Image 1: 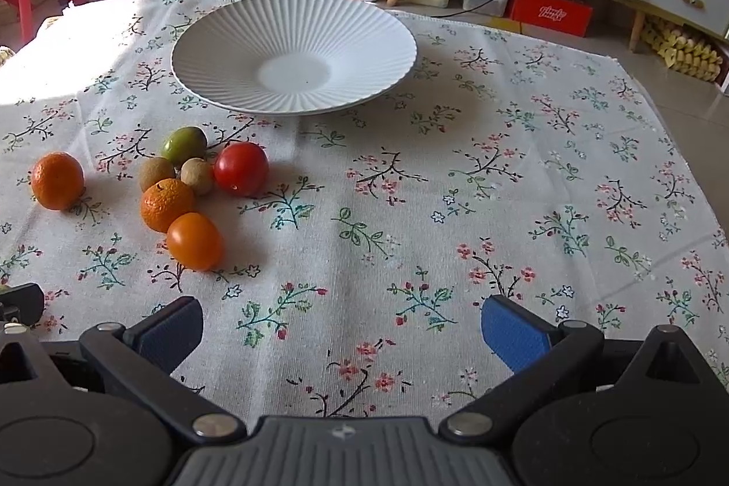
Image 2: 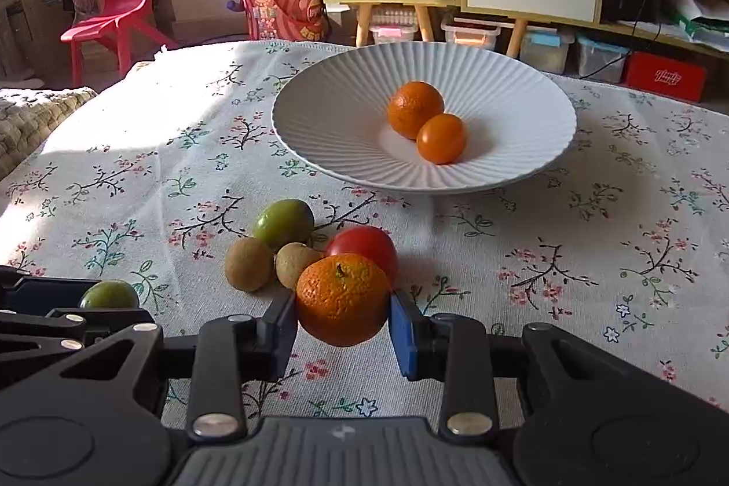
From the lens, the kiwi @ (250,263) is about 21.5 centimetres away.
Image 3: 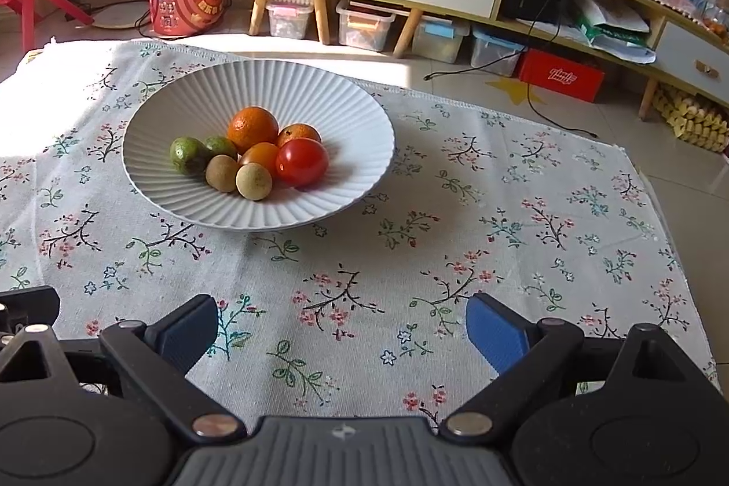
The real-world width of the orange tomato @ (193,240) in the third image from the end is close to 3.8 centimetres.
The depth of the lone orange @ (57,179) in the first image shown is 25.2 centimetres.
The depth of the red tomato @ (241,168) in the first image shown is 27.2 centimetres.
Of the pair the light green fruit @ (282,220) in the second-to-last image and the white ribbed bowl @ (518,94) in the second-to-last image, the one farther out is the white ribbed bowl.
